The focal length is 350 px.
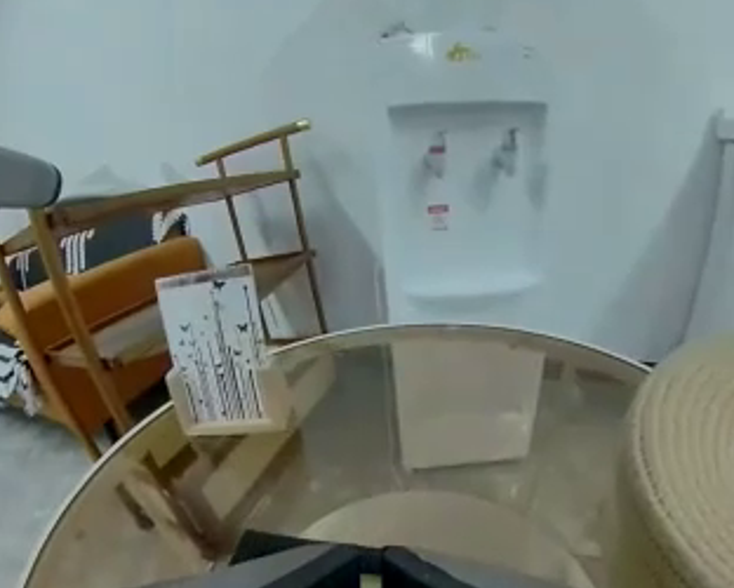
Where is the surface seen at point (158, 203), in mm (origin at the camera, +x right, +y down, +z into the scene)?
(-378, -179, 609)

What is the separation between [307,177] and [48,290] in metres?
0.778

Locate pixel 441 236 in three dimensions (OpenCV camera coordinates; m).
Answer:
(0.127, -0.101, 0.613)

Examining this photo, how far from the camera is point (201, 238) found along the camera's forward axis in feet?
4.214

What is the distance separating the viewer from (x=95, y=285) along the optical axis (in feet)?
2.798

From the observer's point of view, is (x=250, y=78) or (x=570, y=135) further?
(x=250, y=78)

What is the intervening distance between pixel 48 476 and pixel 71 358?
2.528 feet

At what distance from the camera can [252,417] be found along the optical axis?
0.301 m

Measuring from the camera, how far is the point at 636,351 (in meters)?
0.933

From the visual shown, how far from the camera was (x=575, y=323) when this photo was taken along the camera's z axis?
97.3cm

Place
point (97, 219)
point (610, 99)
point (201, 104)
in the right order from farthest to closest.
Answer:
point (201, 104)
point (610, 99)
point (97, 219)

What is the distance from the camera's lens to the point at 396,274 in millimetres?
608

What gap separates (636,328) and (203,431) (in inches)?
45.05

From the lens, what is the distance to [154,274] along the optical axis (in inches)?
41.97

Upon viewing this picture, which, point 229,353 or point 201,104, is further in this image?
point 201,104

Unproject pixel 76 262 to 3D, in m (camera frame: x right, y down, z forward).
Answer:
(-1.337, -0.206, 1.404)

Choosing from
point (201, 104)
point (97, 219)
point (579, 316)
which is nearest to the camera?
point (97, 219)

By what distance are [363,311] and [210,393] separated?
90.2 centimetres

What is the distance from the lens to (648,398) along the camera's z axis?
154mm

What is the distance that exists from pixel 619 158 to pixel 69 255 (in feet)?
7.011

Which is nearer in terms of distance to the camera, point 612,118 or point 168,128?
point 612,118

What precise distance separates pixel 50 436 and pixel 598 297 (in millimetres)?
1962

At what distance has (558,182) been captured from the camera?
873 mm
